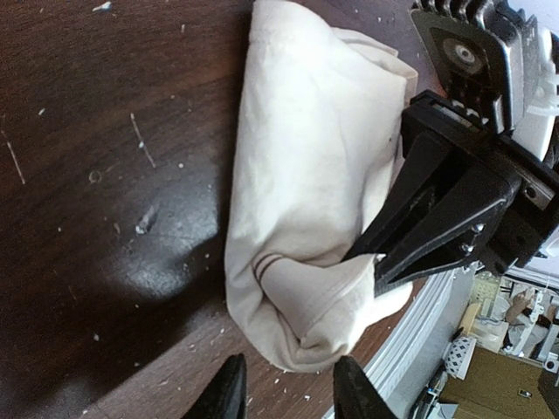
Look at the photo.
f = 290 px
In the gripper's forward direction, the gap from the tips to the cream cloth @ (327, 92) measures 2.4 inches.
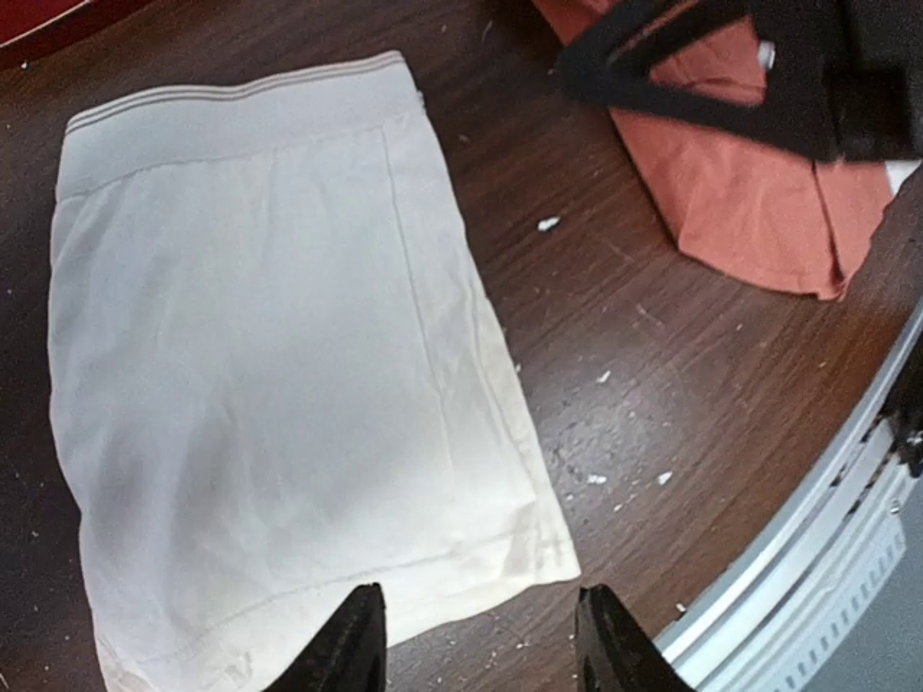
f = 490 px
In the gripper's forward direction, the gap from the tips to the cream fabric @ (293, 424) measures 3.0 inches.
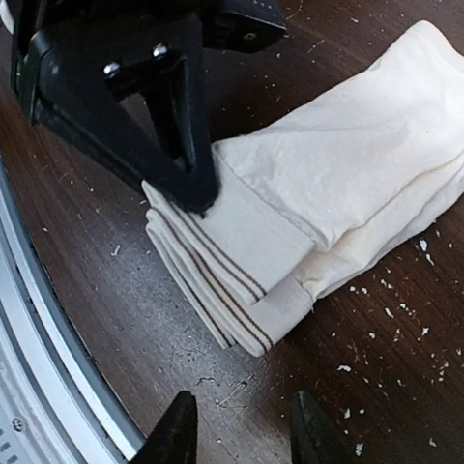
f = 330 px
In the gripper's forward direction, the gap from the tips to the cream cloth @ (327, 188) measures 3.0 inches.
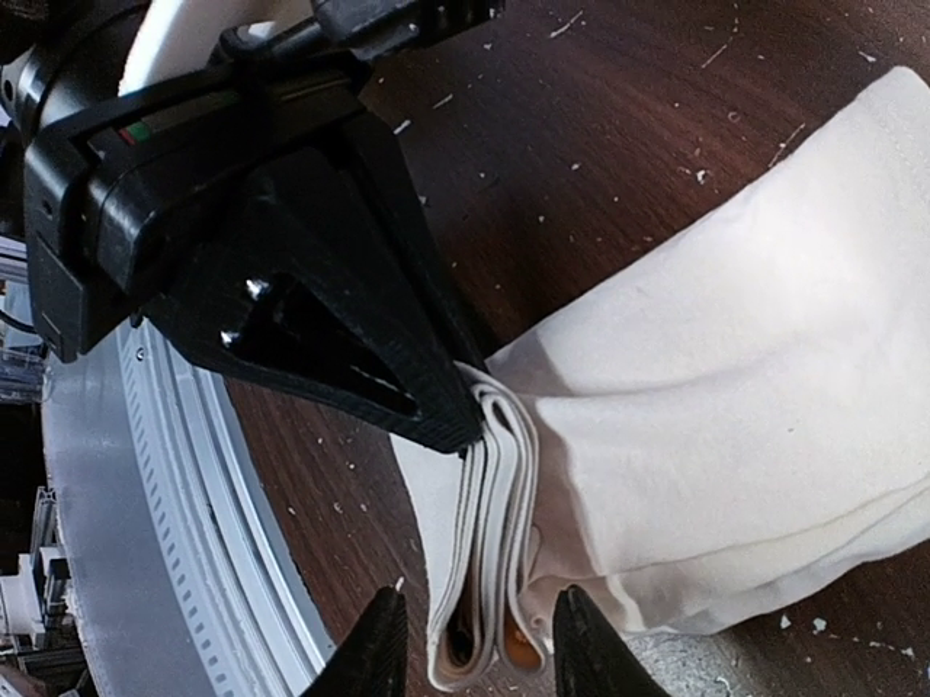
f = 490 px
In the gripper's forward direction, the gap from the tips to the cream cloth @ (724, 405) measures 1.2 inches.
